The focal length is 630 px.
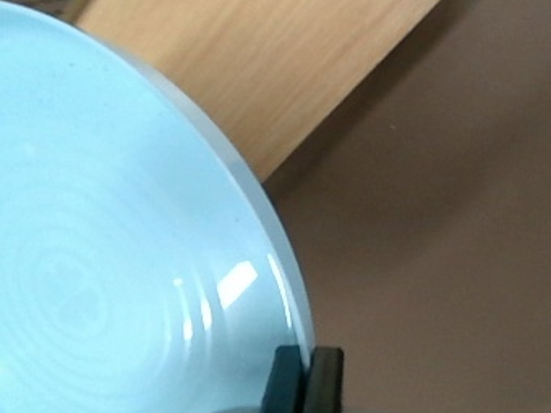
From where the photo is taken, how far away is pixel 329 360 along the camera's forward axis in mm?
153

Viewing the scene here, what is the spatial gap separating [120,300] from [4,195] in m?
0.041

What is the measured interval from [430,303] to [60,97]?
1.542ft

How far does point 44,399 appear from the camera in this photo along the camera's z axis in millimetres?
201

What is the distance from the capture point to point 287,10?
1.088 ft

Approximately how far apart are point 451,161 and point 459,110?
4.4cm

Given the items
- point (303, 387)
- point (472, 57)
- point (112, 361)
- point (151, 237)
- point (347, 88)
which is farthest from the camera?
point (472, 57)

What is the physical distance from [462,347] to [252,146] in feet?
1.077

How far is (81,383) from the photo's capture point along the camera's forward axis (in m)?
0.194

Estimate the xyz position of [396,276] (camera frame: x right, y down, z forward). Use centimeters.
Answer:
(11.0, 6.3, 56.6)

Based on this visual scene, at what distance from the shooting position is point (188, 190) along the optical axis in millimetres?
154

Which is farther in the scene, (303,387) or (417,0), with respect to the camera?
(417,0)

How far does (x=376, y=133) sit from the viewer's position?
516mm

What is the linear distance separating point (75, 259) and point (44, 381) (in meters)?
0.047

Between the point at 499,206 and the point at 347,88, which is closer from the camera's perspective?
the point at 347,88

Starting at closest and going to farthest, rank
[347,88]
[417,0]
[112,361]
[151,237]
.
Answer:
[151,237], [112,361], [417,0], [347,88]

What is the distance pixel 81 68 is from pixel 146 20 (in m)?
0.218

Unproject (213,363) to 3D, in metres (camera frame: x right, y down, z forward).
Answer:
(-0.016, 0.041, 0.172)

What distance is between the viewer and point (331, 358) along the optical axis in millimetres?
154

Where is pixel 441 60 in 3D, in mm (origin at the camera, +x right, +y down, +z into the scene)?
(131, -115, 477)

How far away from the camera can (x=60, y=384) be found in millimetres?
197

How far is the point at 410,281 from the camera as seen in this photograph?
0.565 meters

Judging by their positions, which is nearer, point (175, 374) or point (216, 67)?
point (175, 374)
